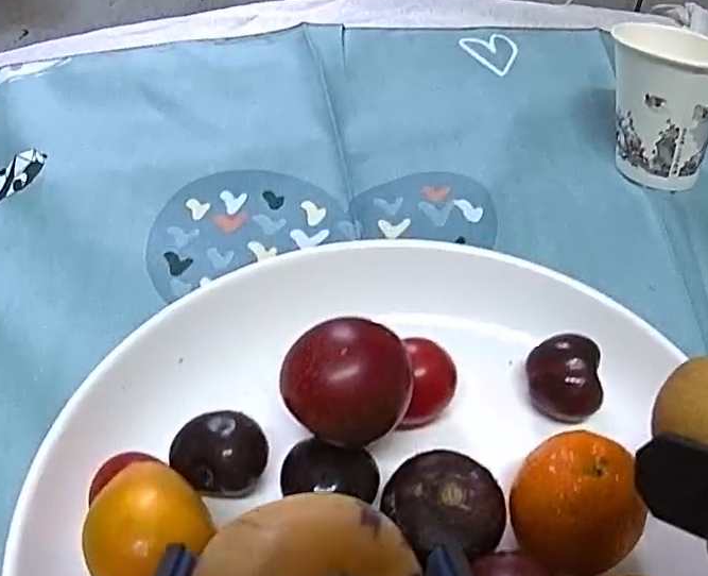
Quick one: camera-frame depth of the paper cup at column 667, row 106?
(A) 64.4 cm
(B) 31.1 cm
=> B
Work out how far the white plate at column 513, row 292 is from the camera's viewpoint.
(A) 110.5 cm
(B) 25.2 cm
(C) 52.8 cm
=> B
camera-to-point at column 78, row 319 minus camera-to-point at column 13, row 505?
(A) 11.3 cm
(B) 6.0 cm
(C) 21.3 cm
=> B
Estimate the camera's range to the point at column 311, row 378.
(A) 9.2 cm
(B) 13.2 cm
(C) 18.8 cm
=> C
